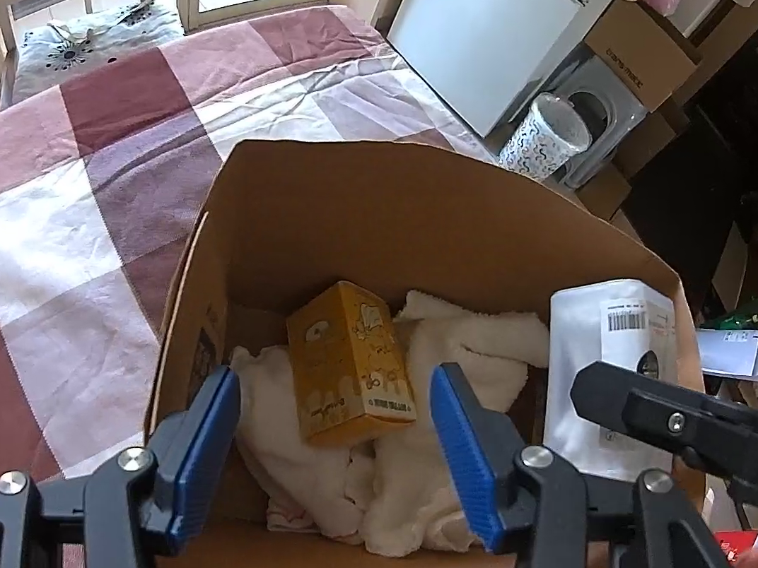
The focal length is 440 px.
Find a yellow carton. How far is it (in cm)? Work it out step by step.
Location: (350, 363)
Edges: (334, 283), (361, 442)
Span in the image = sqrt((361 - 334)**2 + (442 - 283)**2) = 161 px
Real span ~ 8.9 cm
Distance = focal length * real span / span in the image = 440 * 8.9 / 161 = 24.3 cm
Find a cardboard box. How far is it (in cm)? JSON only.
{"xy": [382, 213], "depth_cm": 18.7}
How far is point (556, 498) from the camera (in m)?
0.063
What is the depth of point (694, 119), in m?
2.040
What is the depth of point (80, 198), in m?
0.284
